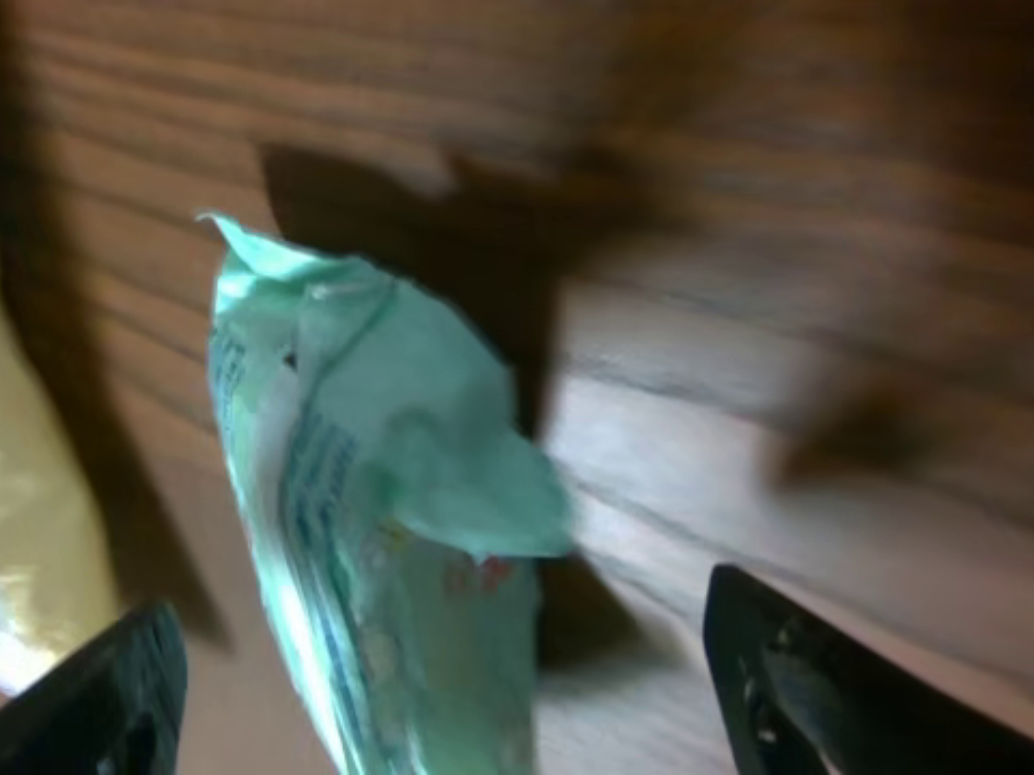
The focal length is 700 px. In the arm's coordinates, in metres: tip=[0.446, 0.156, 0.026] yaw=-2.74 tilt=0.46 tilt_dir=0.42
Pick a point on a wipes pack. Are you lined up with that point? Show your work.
Wipes pack: pixel (401, 502)
Spot straight below the gripper: (423, 636)
Error right in the image: about -0.005 m
Error up in the image: about 0.018 m
Image right, in the arm's axes = (cos(yaw), sin(yaw)) = (cos(-2.74), sin(-2.74)) = (-0.920, -0.391)
Image up, in the arm's axes = (-sin(yaw), cos(yaw)) = (0.391, -0.920)
Move = error right * image right + error up * image up = -0.005 * (-0.920, -0.391) + 0.018 * (0.391, -0.920) = (0.012, -0.015) m
New position = tip + move = (0.446, 0.156) + (0.012, -0.015) = (0.458, 0.141) m
Distance to move = sqrt(0.012^2 + (-0.015)^2) = 0.019 m
Lined up (within 0.02 m)? 0.019 < 0.02, so yes
